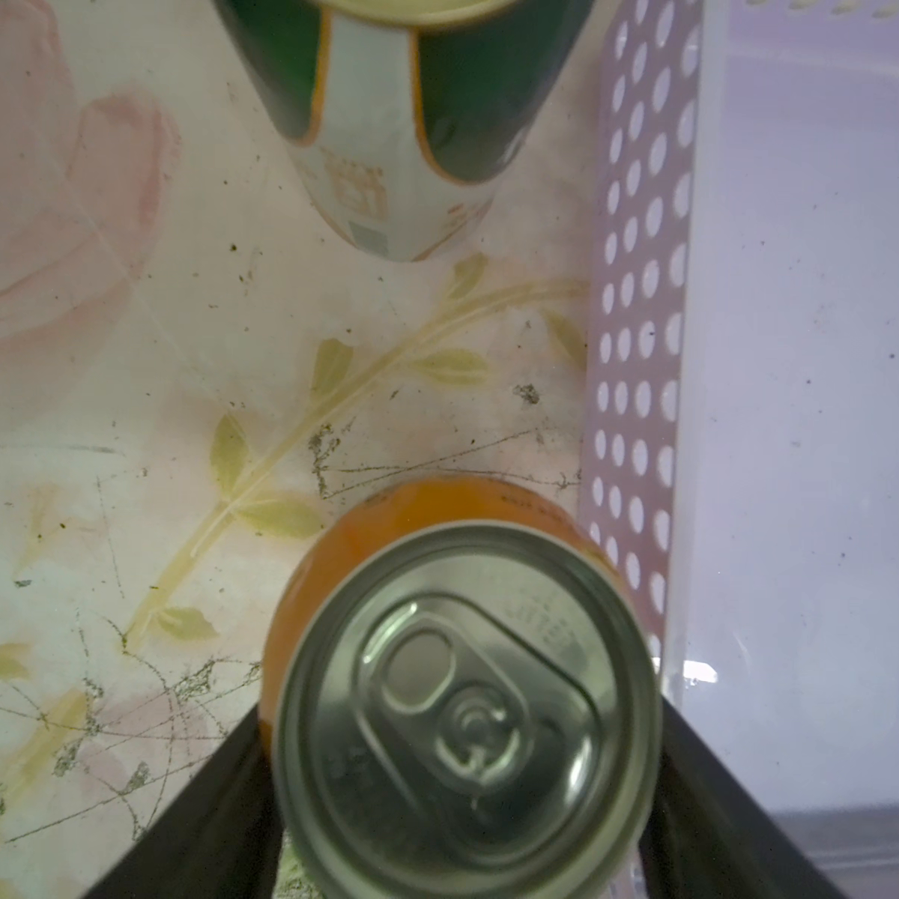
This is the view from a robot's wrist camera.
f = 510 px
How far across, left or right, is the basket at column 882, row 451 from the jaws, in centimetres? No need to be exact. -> 17 cm to the right.
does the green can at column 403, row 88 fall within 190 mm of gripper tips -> Yep.
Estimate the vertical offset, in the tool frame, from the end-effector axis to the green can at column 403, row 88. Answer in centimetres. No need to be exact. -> 10 cm up.
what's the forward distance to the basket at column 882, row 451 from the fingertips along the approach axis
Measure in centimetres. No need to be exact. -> ~11 cm.
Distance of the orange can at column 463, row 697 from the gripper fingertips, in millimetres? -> ~30 mm.
